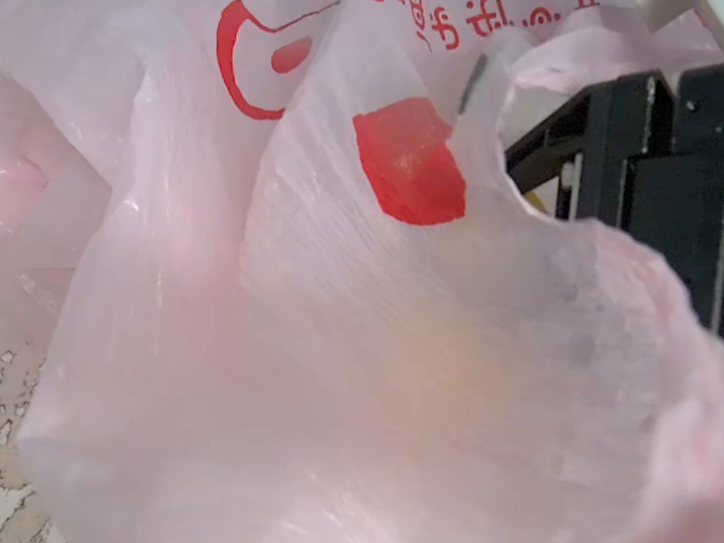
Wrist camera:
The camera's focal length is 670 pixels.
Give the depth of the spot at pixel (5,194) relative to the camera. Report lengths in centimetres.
Somewhere near 26.8 centimetres.
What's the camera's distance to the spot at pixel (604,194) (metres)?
That's 0.154 metres.
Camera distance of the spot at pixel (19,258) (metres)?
Estimated at 0.265 metres.
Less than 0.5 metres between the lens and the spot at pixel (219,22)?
yes
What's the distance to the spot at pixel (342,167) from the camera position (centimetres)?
It's 17.8 centimetres away.
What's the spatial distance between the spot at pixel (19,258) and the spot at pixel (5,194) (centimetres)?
Around 2.4 centimetres.
